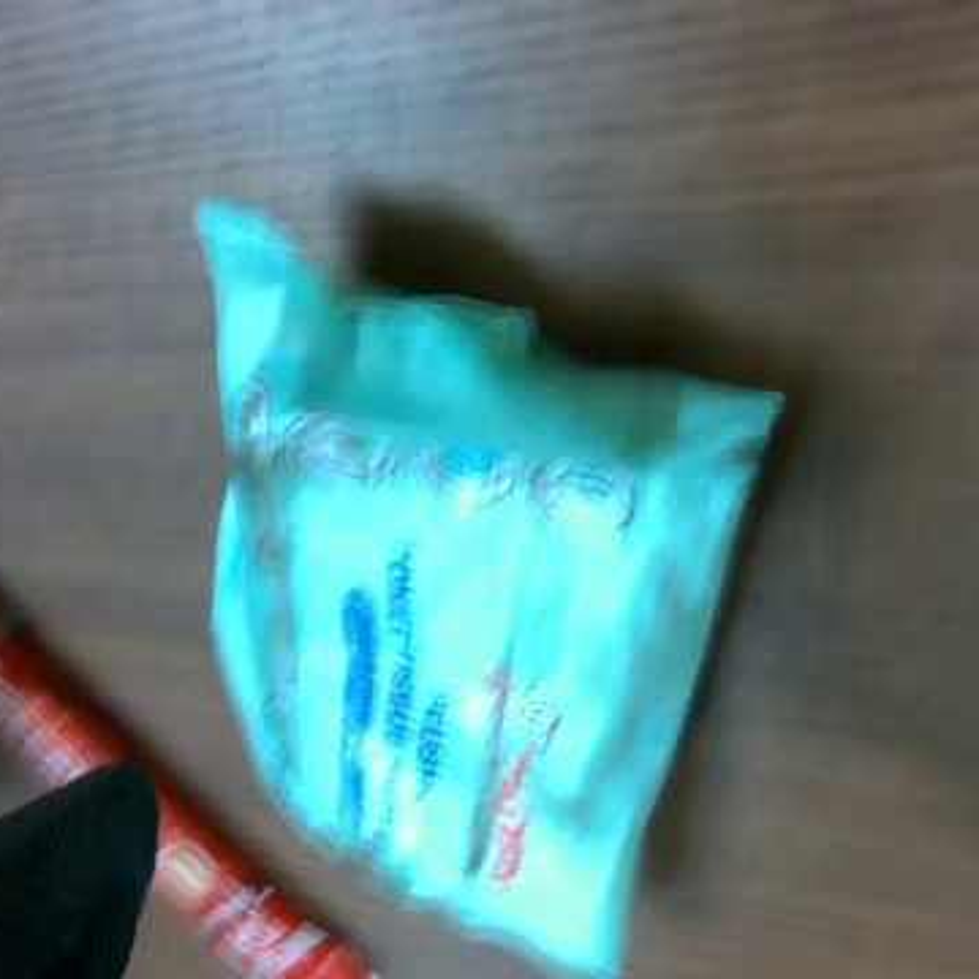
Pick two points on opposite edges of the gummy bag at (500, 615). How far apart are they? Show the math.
True size ≈ 7.2 cm
Edge pixels: (219, 535), (695, 671)
Apparent size = √((695 − 219)² + (671 − 535)²) = 495 px
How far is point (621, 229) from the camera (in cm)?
12.2
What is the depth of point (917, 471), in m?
0.120
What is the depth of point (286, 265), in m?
0.118
